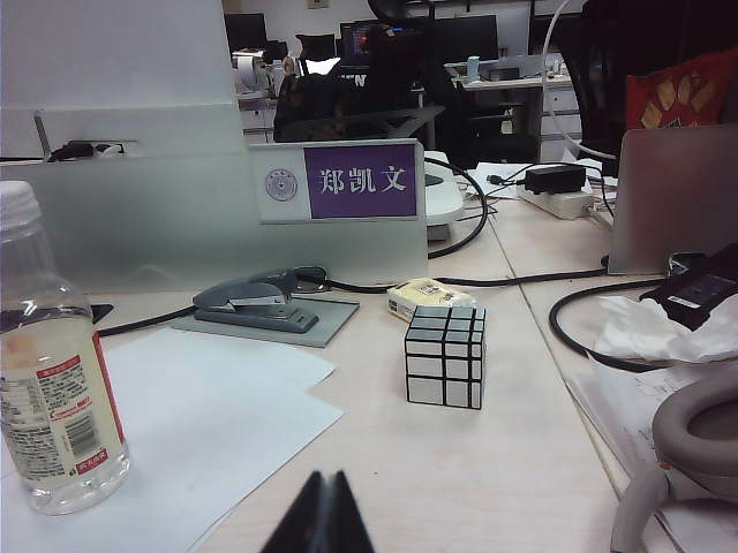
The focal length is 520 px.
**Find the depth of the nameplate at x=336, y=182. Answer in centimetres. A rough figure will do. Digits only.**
57

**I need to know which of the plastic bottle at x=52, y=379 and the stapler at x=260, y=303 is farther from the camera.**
stapler

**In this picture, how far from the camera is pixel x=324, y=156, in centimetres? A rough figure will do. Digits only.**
56

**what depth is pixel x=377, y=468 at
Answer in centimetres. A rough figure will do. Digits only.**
35

